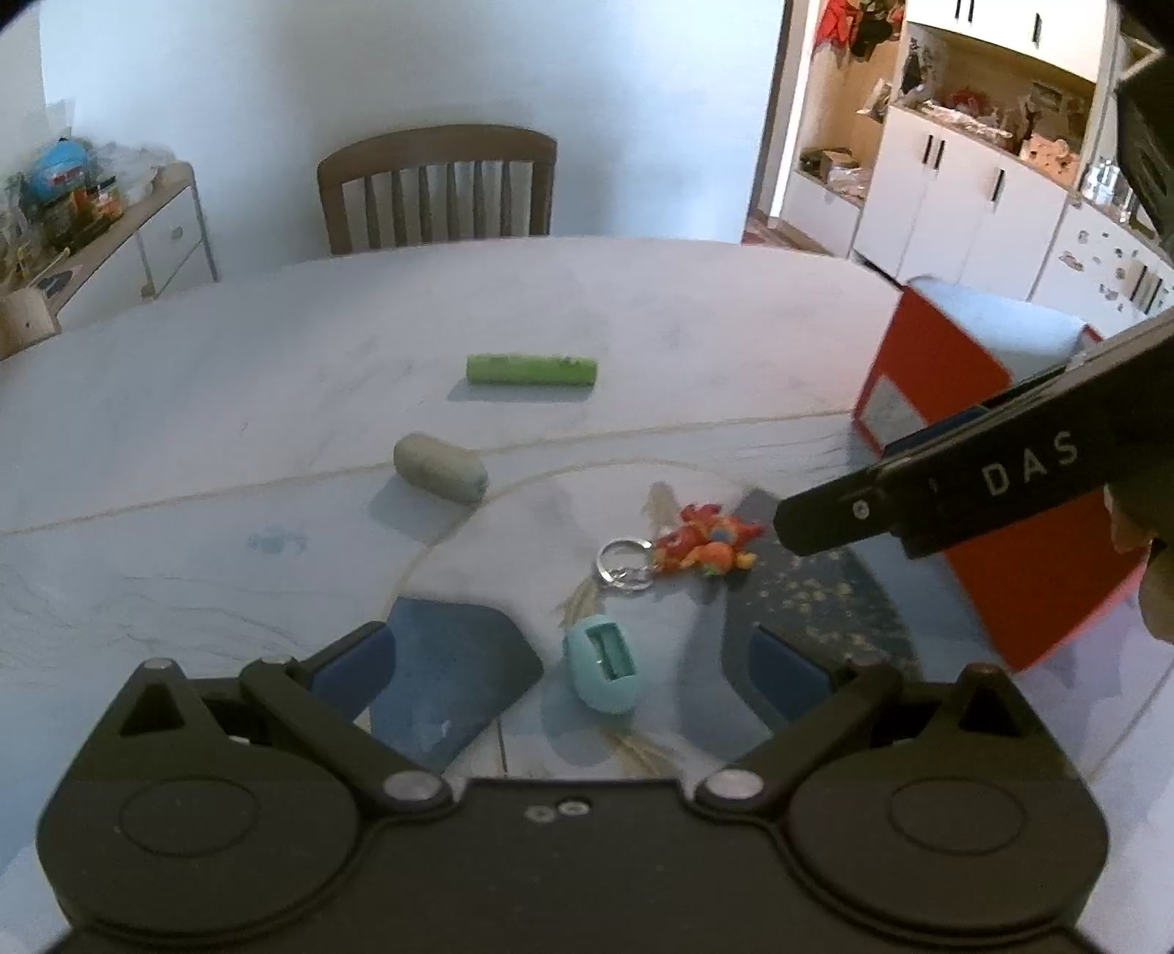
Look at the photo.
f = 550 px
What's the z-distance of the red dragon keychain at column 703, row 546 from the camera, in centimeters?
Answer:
24.6
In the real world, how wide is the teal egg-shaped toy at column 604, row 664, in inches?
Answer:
1.0
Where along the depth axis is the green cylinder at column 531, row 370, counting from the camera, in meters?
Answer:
0.326
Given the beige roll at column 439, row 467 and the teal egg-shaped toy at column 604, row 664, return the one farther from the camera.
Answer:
beige roll
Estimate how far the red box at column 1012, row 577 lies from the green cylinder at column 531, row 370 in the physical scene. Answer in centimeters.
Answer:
30.1
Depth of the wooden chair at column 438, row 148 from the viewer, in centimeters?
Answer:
83.9
